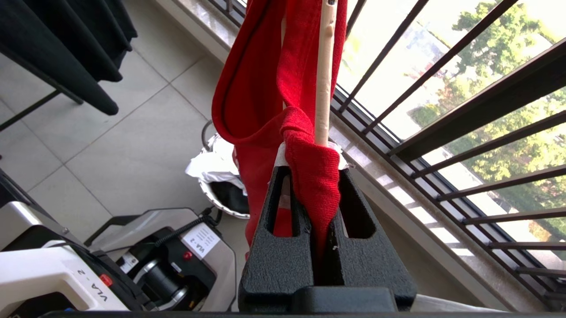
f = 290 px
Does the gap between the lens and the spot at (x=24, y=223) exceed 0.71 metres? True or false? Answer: False.
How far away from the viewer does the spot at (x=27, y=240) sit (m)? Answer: 0.405 metres.
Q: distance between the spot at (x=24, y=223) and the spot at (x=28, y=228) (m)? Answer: 0.009 metres.
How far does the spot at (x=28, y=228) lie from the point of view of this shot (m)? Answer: 0.407 metres.
